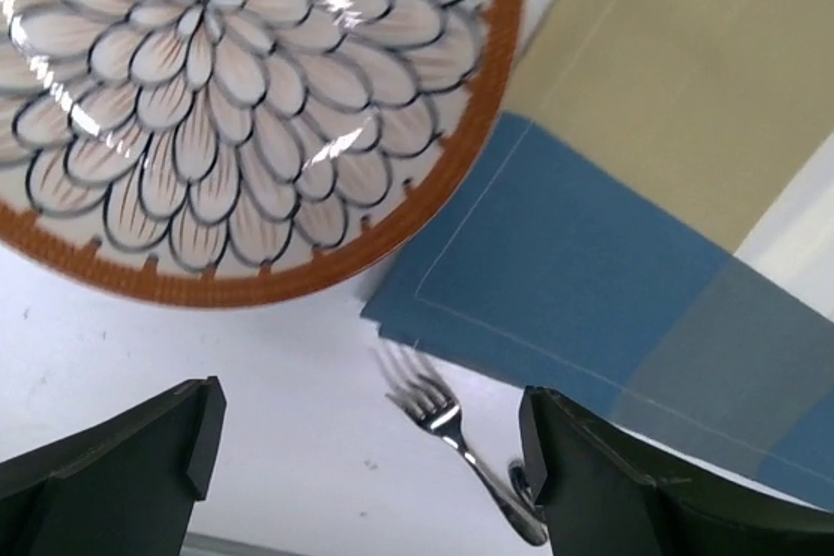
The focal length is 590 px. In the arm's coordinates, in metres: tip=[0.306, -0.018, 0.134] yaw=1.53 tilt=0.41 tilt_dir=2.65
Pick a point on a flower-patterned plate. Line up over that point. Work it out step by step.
Flower-patterned plate: pixel (219, 137)
Spot straight below the gripper: (335, 262)
Error right in the picture ~ -0.039 m
Error up in the picture ~ 0.042 m
Picture right, in the arm's axes = (cos(yaw), sin(yaw)) = (cos(1.53), sin(1.53)) = (0.041, 0.999)
Picture up, in the arm's axes = (-sin(yaw), cos(yaw)) = (-0.999, 0.041)
Move = error right * picture right + error up * picture up = -0.039 * (0.041, 0.999) + 0.042 * (-0.999, 0.041) = (-0.044, -0.037) m
Goal = tip + move = (0.306, -0.018) + (-0.044, -0.037) = (0.262, -0.055) m
Length of the move = sqrt((-0.044)**2 + (-0.037)**2) = 0.057 m
Already lined up (within 0.02 m)? 0.057 >= 0.02, so no
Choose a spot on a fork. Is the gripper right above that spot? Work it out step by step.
Fork: pixel (423, 396)
Spot straight below the gripper: (335, 262)
Error right in the picture ~ 0.047 m
Error up in the picture ~ -0.095 m
Picture right, in the arm's axes = (cos(yaw), sin(yaw)) = (cos(1.53), sin(1.53)) = (0.041, 0.999)
Picture up, in the arm's axes = (-sin(yaw), cos(yaw)) = (-0.999, 0.041)
Move = error right * picture right + error up * picture up = 0.047 * (0.041, 0.999) + (-0.095) * (-0.999, 0.041) = (0.097, 0.043) m
Goal = tip + move = (0.306, -0.018) + (0.097, 0.043) = (0.403, 0.025) m
Length of the move = sqrt(0.097**2 + 0.043**2) = 0.106 m
Lined up (within 0.02 m)? 0.106 >= 0.02, so no
